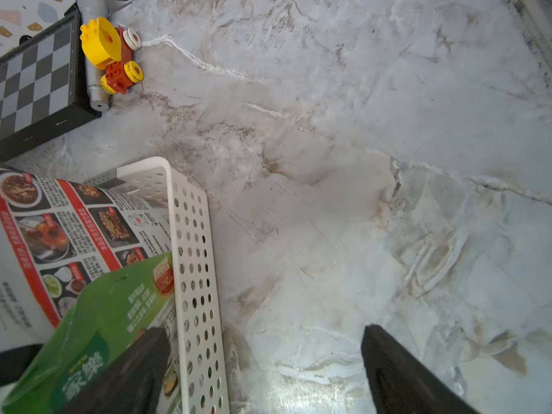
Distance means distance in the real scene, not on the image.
distance point (539, 159) to point (384, 128) - 0.130 meters
Euclidean distance point (270, 245) to point (264, 220) - 0.028 meters
point (384, 128) depth estimate - 0.256 meters
point (539, 159) depth value - 0.217 meters
point (264, 220) camera distance - 0.270 meters
